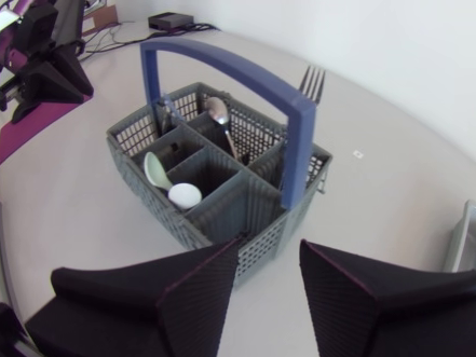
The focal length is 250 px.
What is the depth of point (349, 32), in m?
0.55
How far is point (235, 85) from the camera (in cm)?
54.3
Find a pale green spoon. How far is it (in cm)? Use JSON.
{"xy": [155, 170], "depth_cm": 20.1}
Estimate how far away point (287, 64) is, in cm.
65.4
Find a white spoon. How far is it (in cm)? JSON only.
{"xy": [185, 194], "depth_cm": 18.9}
